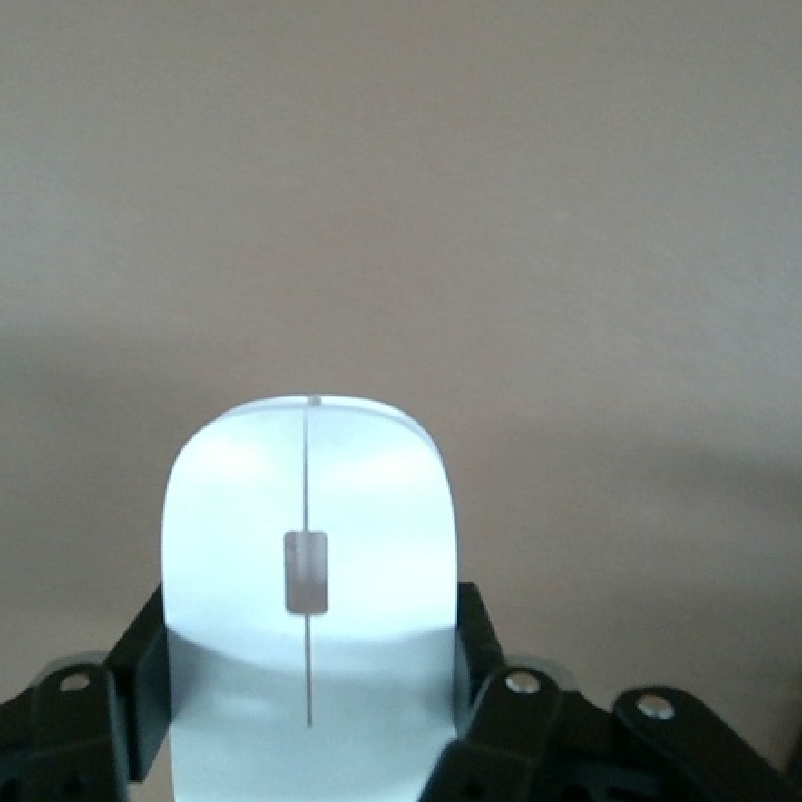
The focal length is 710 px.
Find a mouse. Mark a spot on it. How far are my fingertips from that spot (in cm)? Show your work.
Where the fingertips would meet: pixel (317, 640), depth: about 16.4 cm
Mouse: pixel (309, 525), depth: about 12.9 cm
Ahead = object depth - fingertip depth = 12.9 - 16.4 = -3.5 cm
Right of the fingertips: about 0.1 cm
Down from the fingertips: about -3.5 cm
Total distance = sqrt(ahead^2 + right^2 + down^2) = sqrt((-3.5)^2 + 0.1^2 + (-3.5)^2) = 5.0 cm
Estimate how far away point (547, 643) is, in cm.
32.8
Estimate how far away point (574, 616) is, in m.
0.326
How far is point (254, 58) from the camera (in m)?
0.316
